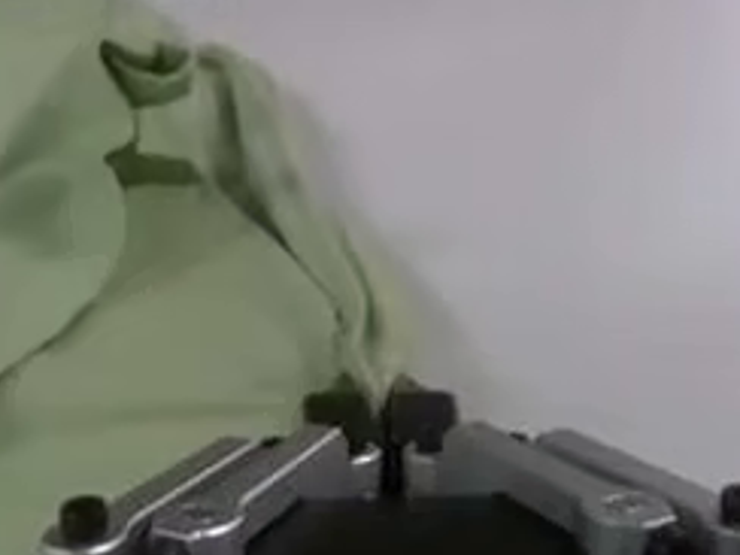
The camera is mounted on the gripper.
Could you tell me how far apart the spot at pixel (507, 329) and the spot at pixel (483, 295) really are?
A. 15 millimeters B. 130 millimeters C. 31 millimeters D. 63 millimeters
A.
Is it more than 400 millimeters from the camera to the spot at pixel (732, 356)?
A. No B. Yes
A.
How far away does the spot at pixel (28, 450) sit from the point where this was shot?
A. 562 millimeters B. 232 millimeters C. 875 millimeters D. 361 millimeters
B.
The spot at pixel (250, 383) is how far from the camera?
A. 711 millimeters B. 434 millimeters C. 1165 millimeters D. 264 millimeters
D.
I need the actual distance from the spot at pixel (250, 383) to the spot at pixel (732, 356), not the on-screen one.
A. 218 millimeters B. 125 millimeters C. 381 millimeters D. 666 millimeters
B.
